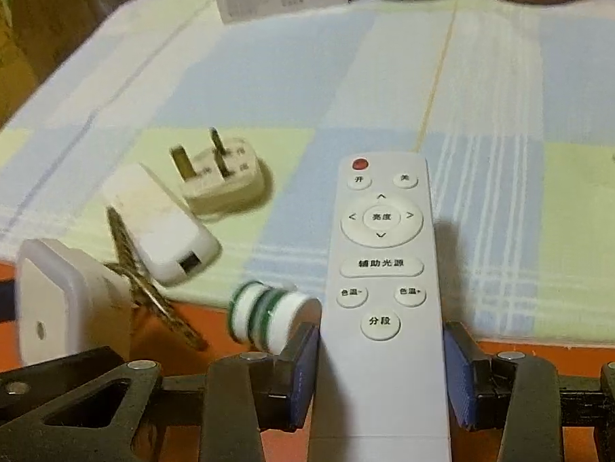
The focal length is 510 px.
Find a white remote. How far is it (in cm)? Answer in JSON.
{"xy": [379, 418], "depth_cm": 11.9}
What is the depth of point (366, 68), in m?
0.382
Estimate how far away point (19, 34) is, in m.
0.849
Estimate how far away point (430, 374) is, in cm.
12.8
